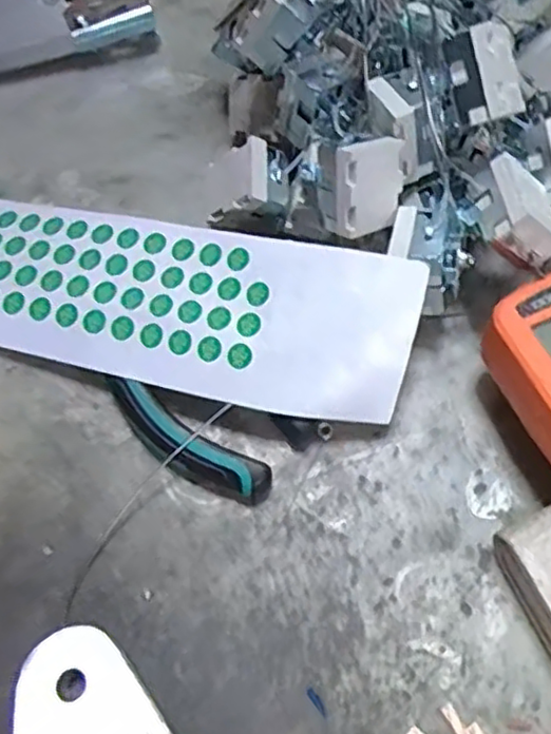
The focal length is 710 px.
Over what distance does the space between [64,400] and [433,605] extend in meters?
0.170

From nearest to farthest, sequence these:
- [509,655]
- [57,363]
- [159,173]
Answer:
1. [509,655]
2. [57,363]
3. [159,173]

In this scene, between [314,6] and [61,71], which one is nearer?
[314,6]

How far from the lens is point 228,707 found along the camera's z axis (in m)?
0.266

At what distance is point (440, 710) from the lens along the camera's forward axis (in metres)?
0.264

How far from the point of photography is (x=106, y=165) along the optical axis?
14.23 inches

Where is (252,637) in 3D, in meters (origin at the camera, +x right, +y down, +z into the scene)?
(-0.007, 0.099, 0.274)

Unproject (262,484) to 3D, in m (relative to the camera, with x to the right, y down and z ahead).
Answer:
(-0.004, 0.044, 0.281)

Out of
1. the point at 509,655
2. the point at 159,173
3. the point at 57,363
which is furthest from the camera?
the point at 159,173

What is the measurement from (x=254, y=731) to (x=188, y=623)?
0.043 m

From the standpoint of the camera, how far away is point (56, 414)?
1.003 ft

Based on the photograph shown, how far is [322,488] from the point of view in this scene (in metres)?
0.294

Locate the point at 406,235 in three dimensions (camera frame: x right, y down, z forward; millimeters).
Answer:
(53, -53, 274)

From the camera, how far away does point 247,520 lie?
291 mm

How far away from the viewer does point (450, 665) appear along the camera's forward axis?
270mm

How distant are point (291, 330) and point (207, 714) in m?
0.140

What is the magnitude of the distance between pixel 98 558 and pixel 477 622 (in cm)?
14.7

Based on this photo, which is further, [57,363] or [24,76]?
[24,76]

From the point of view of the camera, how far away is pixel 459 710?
0.867ft

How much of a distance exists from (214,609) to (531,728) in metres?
0.122

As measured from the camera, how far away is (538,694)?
26.6 cm

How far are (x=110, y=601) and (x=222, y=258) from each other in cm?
13.8

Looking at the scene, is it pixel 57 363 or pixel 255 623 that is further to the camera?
pixel 57 363
